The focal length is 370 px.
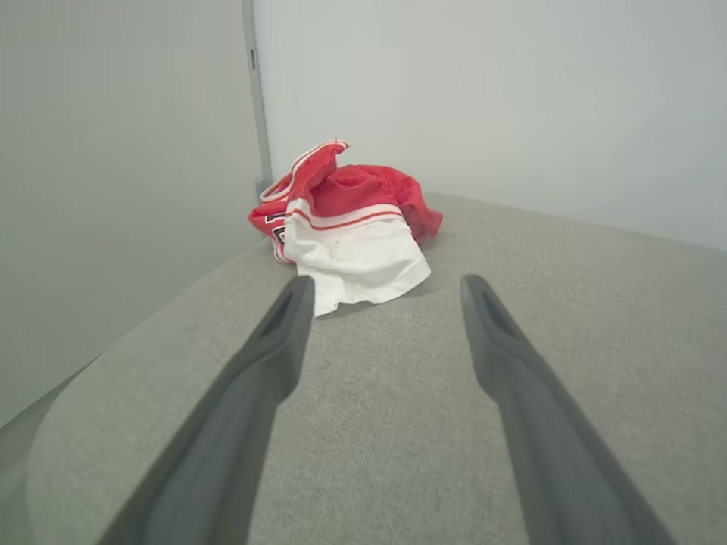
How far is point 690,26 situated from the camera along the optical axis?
443 millimetres

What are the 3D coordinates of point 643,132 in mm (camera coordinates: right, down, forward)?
(443, -222, 531)

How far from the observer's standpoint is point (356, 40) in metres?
0.68

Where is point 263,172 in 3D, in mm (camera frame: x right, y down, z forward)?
(-245, -243, 918)

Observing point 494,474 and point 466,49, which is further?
point 466,49

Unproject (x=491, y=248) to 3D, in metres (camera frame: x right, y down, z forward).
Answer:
(0.135, -0.025, 0.378)

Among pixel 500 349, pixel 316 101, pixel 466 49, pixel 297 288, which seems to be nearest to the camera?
pixel 500 349

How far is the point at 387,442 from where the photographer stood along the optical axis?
22.1 centimetres

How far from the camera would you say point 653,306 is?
28.9 centimetres

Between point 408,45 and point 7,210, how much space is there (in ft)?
2.16

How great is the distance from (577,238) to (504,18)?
40.1cm

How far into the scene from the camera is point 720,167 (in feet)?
1.64

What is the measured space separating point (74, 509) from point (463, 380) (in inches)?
10.04

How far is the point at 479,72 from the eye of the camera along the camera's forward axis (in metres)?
0.60

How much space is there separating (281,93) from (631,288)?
2.535 feet

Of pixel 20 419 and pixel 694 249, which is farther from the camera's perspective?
pixel 20 419

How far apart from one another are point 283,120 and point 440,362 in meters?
0.75

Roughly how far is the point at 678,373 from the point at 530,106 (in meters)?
0.51

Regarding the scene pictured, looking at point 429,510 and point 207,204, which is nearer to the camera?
point 429,510

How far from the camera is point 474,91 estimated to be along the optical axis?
62.5cm

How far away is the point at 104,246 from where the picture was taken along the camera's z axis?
65.1cm

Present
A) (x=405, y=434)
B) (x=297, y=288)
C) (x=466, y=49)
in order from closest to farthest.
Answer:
(x=297, y=288), (x=405, y=434), (x=466, y=49)

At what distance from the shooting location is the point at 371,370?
0.26 m
